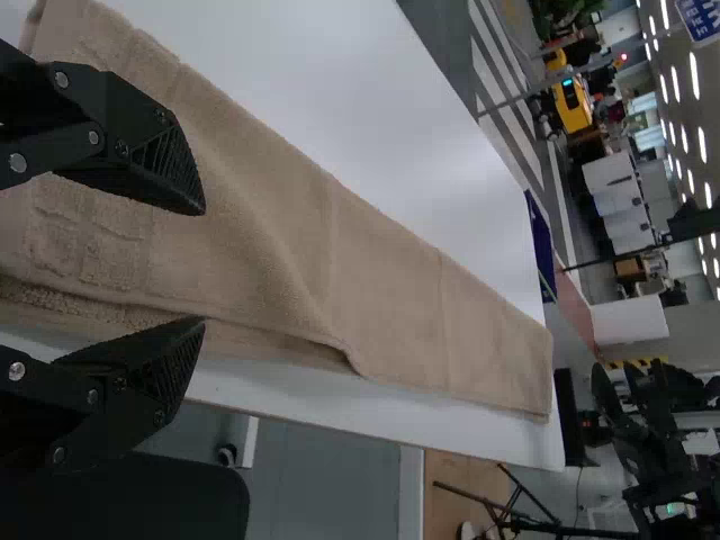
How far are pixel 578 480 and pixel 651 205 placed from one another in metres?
6.273

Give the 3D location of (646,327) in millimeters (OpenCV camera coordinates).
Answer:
(4023, 873, 6138)

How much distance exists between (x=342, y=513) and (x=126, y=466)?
972 mm

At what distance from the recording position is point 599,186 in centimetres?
800.2

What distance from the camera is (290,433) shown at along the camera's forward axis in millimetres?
1316

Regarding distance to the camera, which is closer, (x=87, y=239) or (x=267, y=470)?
(x=87, y=239)

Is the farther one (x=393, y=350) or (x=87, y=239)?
(x=393, y=350)

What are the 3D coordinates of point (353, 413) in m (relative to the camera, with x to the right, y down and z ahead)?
(-0.004, 0.116, 0.345)

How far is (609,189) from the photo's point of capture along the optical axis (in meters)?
7.957

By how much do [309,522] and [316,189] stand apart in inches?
49.10

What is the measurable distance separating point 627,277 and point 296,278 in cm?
1008.3

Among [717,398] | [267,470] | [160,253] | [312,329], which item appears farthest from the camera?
[717,398]

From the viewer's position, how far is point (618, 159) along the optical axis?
768.6cm

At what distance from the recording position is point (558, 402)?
2962 millimetres

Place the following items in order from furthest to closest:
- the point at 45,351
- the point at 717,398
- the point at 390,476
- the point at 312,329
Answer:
the point at 717,398, the point at 390,476, the point at 312,329, the point at 45,351

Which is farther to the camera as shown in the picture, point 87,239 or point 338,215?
point 338,215

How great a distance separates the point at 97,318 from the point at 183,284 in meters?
0.049

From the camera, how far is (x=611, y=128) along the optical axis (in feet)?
26.925

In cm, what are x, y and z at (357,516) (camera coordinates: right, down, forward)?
(-0.7, 83.7, 146.1)

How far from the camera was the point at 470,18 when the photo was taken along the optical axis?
495.2 cm

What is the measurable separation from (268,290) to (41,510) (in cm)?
50.2

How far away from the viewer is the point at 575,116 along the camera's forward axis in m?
6.847

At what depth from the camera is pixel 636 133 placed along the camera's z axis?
315.54 inches
